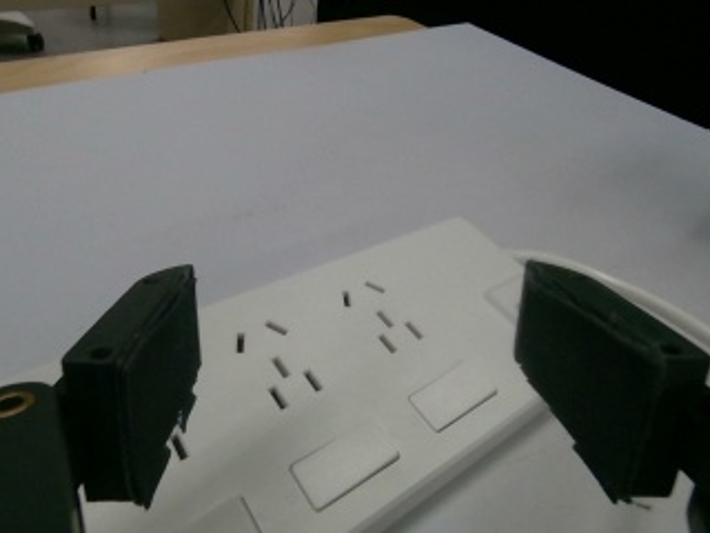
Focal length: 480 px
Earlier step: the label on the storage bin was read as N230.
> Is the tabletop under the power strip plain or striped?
Plain
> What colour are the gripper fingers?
Black
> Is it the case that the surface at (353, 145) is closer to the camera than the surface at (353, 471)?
No.
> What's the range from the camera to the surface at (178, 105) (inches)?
12.1 inches.
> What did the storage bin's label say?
The storage bin's label said N230.
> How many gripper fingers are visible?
Two fingers
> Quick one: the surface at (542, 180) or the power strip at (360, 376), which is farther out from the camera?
The surface at (542, 180).
